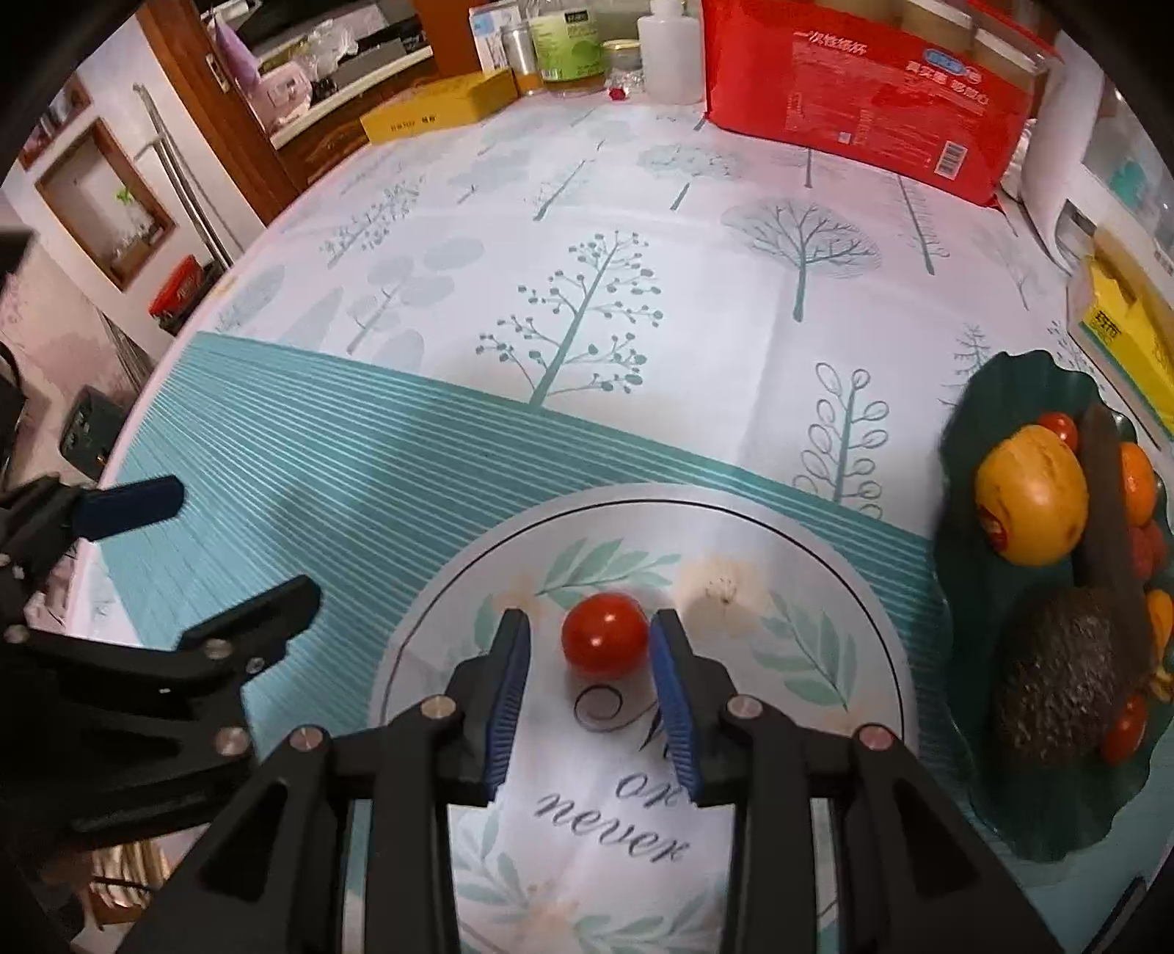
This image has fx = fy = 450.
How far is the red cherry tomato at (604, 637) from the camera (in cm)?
13.6
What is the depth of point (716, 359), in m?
0.179
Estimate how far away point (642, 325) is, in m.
0.192
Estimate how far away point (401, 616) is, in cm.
15.7
